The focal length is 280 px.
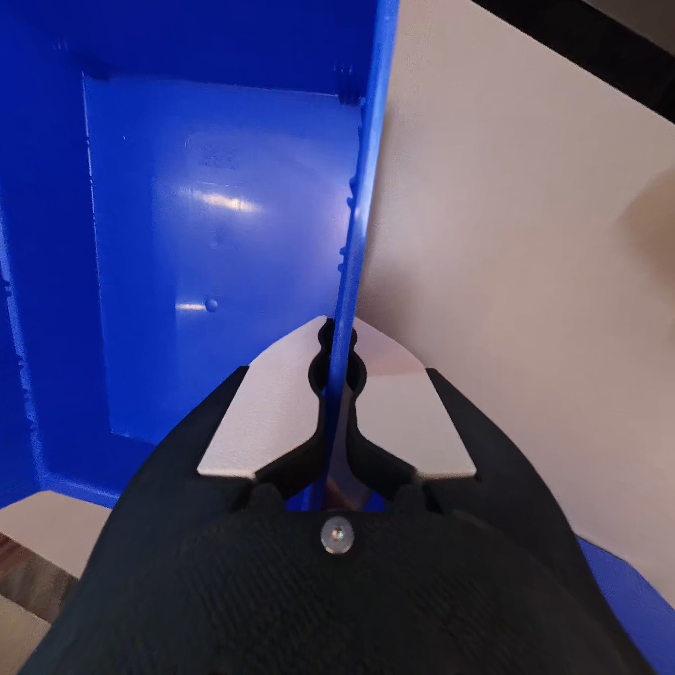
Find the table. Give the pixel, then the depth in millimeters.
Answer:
[511, 255], 169 millimeters

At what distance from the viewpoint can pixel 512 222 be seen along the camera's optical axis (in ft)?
0.538

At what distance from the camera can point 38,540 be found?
304 millimetres

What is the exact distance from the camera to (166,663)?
0.037m

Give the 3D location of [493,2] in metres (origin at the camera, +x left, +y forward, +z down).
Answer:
(-0.080, 0.145, -0.172)

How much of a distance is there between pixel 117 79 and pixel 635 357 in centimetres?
35.5

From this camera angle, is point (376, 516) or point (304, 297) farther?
point (304, 297)

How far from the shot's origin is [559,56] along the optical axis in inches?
5.59

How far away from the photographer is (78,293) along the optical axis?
0.642 feet

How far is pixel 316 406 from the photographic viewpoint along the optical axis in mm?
80

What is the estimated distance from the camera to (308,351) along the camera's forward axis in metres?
0.103

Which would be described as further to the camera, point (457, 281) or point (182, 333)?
point (182, 333)

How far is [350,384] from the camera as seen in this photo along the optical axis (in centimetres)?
11.1

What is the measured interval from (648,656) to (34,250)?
388 mm

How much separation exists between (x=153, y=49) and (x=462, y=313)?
225mm

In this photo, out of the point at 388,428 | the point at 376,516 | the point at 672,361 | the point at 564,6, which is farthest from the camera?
the point at 672,361

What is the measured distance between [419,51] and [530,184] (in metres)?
0.092

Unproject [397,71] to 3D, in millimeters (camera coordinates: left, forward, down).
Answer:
(-33, 154, -144)
